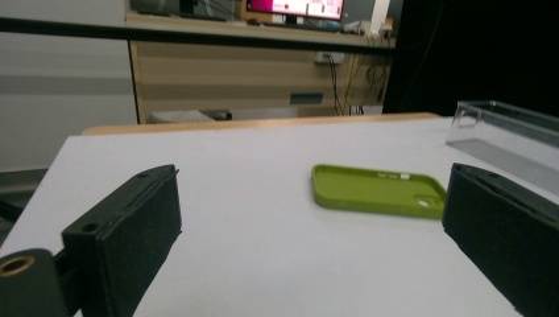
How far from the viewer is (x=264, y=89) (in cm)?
156.9

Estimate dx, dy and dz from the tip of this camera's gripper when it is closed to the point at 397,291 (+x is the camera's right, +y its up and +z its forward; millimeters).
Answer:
(76, -89, 94)

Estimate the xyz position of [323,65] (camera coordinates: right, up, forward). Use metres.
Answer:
(0.247, 0.531, 1.633)

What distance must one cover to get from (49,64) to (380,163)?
1.364m

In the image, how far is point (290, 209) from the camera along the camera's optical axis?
28.7 cm

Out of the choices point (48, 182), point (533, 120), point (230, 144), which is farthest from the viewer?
point (533, 120)

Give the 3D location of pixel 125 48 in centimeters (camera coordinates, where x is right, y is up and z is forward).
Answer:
(-66.7, 47.6, 122.6)

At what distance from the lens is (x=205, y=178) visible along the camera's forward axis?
1.060 ft

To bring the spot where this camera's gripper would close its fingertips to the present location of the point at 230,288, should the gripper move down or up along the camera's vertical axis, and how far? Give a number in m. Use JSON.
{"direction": "down", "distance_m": 0.082}

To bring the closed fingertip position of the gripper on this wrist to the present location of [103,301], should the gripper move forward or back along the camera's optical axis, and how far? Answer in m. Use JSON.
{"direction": "back", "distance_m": 0.056}

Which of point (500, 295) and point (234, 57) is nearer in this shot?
point (500, 295)

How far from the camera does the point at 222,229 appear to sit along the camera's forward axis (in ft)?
0.822

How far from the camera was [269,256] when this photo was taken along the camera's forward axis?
0.226 meters

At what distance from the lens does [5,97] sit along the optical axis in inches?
44.96

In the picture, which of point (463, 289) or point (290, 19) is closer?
point (463, 289)

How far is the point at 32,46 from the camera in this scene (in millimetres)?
1107

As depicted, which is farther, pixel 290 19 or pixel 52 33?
pixel 290 19

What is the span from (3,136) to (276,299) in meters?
1.547

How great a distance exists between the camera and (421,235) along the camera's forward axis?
0.268 metres

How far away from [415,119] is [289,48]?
72.3 cm

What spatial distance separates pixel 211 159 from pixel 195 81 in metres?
1.166

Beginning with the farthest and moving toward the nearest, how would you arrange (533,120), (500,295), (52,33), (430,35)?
(430,35) → (52,33) → (533,120) → (500,295)

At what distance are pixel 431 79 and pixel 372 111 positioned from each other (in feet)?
1.718

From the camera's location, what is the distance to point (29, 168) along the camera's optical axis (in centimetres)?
128.5

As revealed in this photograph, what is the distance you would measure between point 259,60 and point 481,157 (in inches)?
48.26

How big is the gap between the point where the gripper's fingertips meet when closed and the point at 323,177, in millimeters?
238

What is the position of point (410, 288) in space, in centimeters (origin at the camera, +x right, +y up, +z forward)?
(9.7, -9.7, 21.1)
